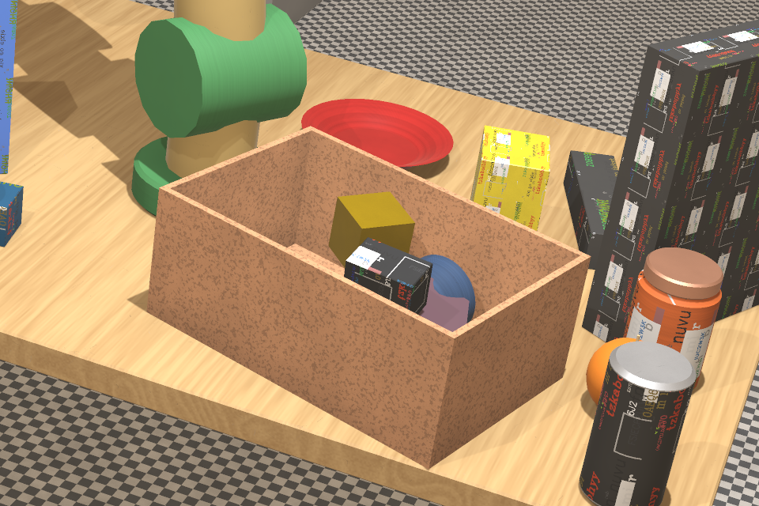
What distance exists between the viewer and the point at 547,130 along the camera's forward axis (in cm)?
202.1

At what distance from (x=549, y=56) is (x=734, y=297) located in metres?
2.423

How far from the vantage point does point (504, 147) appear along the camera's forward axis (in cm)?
167.0

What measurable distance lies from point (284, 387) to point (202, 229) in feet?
0.476

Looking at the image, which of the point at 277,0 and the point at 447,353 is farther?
the point at 277,0

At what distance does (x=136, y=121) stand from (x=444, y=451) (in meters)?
0.619

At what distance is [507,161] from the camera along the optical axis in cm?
164.4

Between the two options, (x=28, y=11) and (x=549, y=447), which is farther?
(x=28, y=11)

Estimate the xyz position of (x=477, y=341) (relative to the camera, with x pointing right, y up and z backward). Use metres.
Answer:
(0.075, -0.068, -1.397)

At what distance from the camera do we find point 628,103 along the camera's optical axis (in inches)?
153.52

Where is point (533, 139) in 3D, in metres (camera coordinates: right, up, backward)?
(0.143, 0.105, -1.695)

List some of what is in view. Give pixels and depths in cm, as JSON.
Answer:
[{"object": "jar", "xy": [677, 303], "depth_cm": 151.6}, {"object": "plate", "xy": [383, 130], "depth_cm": 194.6}]

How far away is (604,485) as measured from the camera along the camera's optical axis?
1.394 m

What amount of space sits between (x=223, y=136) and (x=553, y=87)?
2.305 m

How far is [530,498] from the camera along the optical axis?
140.5 cm

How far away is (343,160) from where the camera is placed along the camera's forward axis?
5.356 ft

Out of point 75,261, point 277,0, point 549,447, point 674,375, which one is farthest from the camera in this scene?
point 277,0

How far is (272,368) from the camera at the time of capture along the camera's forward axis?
1.489m
